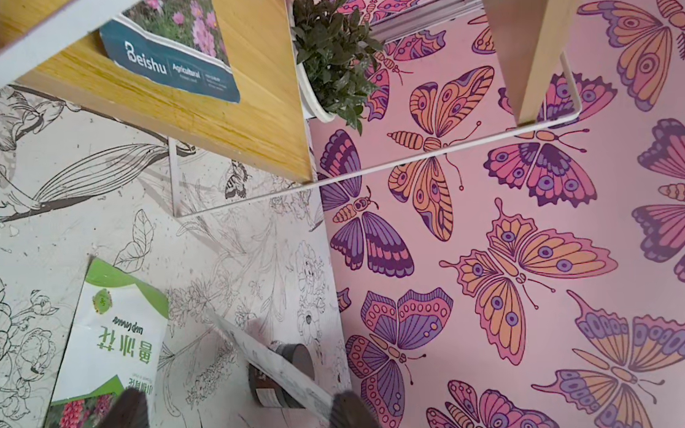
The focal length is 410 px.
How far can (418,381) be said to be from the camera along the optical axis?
860 mm

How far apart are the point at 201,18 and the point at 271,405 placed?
0.435 metres

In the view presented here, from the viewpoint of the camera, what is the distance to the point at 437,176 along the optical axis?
871 millimetres

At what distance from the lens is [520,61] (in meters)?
0.247

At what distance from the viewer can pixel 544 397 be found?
0.798 metres

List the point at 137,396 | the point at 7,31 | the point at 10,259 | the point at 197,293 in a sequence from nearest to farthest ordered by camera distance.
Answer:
the point at 137,396, the point at 7,31, the point at 10,259, the point at 197,293

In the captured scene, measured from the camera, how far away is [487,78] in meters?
0.878

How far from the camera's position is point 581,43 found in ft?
2.654

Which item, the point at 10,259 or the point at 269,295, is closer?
the point at 10,259

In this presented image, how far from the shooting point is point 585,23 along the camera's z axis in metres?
0.809

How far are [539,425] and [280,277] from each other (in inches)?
19.32

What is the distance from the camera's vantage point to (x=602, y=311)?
78.1 centimetres

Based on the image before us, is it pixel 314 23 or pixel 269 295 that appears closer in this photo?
pixel 314 23

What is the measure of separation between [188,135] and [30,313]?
179mm

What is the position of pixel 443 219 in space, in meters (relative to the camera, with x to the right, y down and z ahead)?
(0.179, 0.005, 0.862)

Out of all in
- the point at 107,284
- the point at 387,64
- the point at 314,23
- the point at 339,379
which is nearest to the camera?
the point at 107,284

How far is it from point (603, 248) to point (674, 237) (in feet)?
0.277

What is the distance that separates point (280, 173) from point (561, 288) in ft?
2.099

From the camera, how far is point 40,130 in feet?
0.918

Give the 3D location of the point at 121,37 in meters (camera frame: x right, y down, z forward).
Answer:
(-0.095, -0.072, 0.158)

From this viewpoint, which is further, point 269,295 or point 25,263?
point 269,295

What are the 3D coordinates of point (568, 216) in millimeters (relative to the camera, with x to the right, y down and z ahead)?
(359, -2, 801)

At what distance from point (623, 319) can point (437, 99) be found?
0.457m
